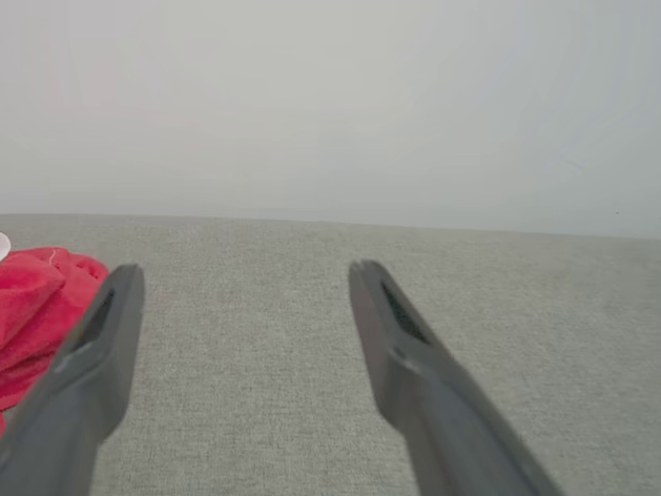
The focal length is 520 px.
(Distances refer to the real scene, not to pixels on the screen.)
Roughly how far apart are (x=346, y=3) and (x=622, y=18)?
312 millimetres

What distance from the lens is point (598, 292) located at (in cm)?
41.7

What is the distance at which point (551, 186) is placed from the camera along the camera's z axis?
705mm

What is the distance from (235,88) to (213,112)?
38 mm

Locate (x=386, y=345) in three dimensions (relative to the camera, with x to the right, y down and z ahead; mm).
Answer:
(8, 15, 86)

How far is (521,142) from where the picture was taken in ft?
2.18

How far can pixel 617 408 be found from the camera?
12.39 inches

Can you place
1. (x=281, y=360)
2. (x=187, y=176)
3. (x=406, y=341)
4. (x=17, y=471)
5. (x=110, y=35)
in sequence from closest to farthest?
(x=17, y=471), (x=406, y=341), (x=281, y=360), (x=110, y=35), (x=187, y=176)

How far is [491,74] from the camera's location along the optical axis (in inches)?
24.05

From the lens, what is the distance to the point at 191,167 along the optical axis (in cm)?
60.6

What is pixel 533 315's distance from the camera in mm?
380

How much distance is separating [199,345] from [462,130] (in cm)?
45.1

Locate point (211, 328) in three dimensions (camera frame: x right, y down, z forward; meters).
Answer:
(-0.076, 0.051, 0.327)

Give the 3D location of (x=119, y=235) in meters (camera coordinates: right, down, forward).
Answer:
(-0.181, -0.009, 0.423)

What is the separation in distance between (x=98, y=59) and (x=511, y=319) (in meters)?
0.47

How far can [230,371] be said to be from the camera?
0.981 ft

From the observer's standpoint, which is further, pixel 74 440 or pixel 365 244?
pixel 365 244

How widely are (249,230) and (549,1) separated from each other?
417mm

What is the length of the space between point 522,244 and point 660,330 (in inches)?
4.83

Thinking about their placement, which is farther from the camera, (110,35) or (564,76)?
(564,76)

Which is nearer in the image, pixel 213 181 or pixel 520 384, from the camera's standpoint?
pixel 520 384

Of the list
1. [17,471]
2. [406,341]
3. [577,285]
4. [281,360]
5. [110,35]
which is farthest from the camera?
[110,35]

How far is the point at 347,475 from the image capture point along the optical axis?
256 mm
